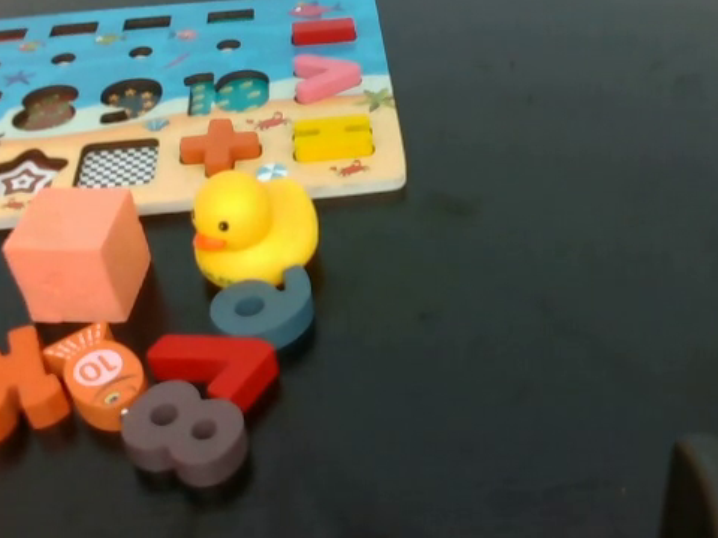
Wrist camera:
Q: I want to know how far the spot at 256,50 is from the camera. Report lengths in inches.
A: About 17.1 in.
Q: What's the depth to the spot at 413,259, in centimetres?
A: Around 31.7 cm.
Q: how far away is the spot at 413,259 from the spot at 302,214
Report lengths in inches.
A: The distance is about 1.7 in.
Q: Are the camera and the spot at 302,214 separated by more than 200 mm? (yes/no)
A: Yes
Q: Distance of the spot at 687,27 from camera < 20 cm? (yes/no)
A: No
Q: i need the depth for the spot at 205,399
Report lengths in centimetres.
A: 27.2 cm, roughly.
